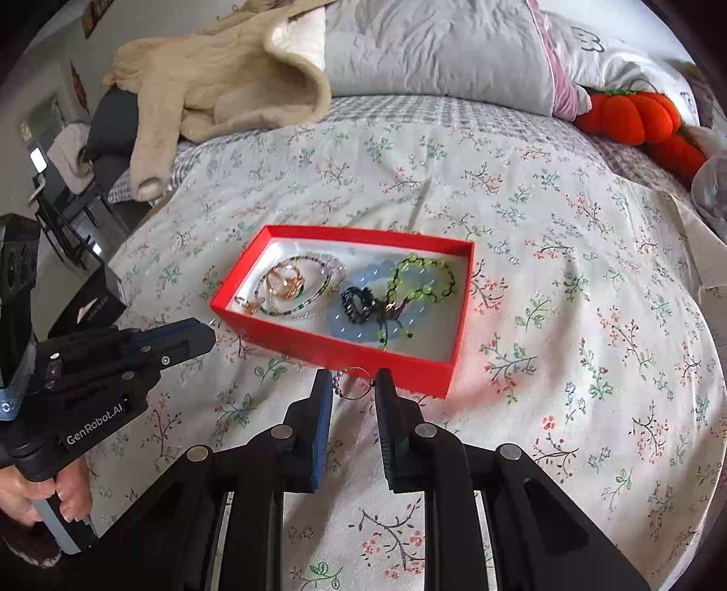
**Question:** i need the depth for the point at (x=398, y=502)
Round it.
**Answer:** 14 centimetres

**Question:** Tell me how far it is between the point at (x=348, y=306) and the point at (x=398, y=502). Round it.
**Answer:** 13 centimetres

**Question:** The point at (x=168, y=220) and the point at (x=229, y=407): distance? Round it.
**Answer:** 41 centimetres

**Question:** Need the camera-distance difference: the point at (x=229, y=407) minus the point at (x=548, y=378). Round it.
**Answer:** 4 centimetres

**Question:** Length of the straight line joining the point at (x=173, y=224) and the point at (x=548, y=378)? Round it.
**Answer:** 55 centimetres

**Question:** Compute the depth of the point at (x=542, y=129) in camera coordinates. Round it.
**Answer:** 36 centimetres

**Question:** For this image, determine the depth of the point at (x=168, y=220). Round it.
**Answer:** 42 centimetres

